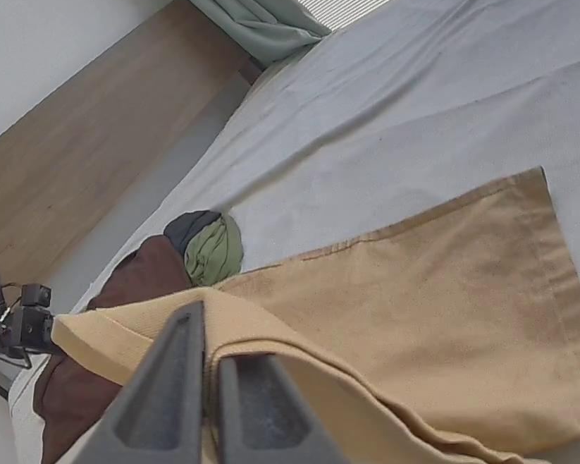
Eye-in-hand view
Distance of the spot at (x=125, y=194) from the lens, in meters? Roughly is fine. 1.04 m
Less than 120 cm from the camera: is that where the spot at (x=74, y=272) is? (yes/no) yes
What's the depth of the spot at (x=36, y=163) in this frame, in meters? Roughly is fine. 0.87 m
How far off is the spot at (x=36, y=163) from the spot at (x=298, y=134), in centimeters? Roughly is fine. 75 cm
